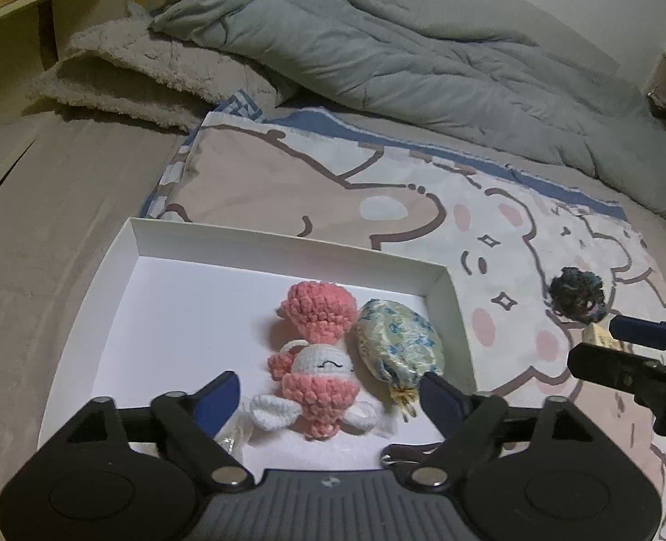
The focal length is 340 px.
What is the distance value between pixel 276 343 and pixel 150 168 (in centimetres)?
32.8

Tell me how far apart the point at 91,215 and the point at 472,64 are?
934 mm

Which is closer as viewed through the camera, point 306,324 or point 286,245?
point 306,324

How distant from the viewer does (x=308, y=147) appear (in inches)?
17.95

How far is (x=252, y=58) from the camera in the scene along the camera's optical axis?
0.51 m

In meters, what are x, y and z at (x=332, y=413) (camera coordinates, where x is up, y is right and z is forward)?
(-0.099, 0.000, 0.221)

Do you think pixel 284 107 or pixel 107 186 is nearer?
pixel 107 186

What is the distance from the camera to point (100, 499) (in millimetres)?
41

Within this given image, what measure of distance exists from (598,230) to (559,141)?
0.28 metres

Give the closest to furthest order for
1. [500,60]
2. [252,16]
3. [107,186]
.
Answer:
[107,186] < [252,16] < [500,60]

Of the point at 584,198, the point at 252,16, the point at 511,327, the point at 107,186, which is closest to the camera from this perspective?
the point at 511,327

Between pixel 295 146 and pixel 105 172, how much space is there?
0.28 m

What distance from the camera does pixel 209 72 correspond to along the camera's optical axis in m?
0.46

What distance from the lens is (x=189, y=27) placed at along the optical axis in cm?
40.1

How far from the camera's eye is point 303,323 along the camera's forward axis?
24.7 centimetres

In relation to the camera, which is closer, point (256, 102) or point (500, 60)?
point (256, 102)

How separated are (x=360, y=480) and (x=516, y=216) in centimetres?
52.2

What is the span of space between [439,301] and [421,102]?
0.47 m

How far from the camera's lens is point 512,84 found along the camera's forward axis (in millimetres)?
719

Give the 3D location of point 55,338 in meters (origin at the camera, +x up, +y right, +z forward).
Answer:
(-0.059, -0.269, 0.242)

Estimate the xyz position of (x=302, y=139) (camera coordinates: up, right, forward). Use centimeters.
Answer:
(18.7, -4.3, 45.6)

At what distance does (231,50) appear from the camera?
468 mm

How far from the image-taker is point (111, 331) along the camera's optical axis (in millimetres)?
246
